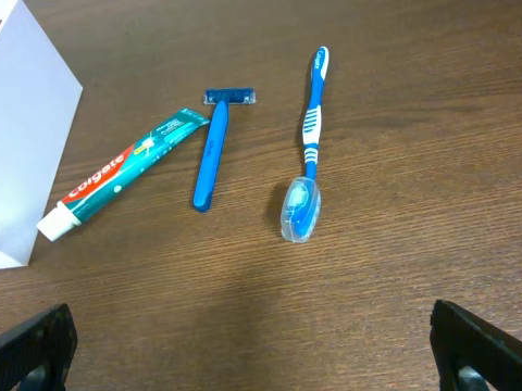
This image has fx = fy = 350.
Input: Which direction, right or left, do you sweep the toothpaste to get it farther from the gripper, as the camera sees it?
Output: left
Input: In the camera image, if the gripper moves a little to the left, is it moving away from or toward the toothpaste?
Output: toward
